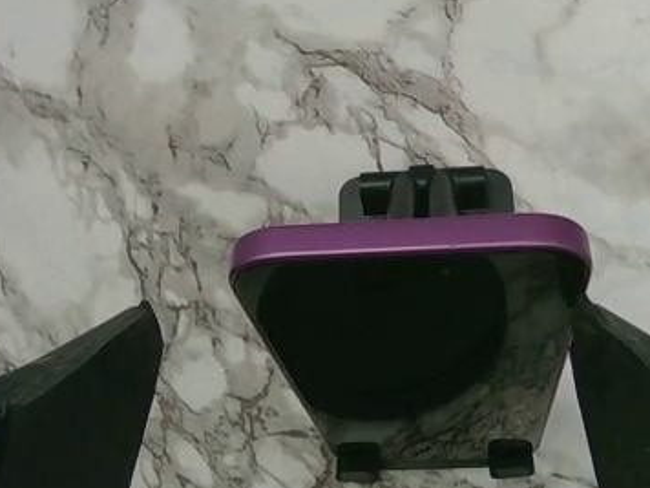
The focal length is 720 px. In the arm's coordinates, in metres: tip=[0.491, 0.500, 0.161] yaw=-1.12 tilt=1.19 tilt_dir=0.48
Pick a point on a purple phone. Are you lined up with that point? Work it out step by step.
Purple phone: at (417, 333)
Going straight down, the gripper lands at: (362, 321)
Offset right in the picture ≈ 0.011 m
Offset up in the picture ≈ -0.001 m
Picture right, in the arm's axes = (cos(yaw), sin(yaw)) = (cos(-1.12), sin(-1.12)) = (0.436, -0.900)
Picture up, in the arm's axes = (-sin(yaw), cos(yaw)) = (0.900, 0.436)
Move = offset right × picture right + offset up × picture up = 0.011 × (0.436, -0.900) + (-0.001) × (0.900, 0.436) = (0.004, -0.010) m
New position = tip + move = (0.491, 0.500) + (0.004, -0.010) = (0.495, 0.490) m
Distance to move = √(0.004² + (-0.010)²) = 0.011 m
Lined up (within 0.02 m)? 0.011 < 0.02, so yes
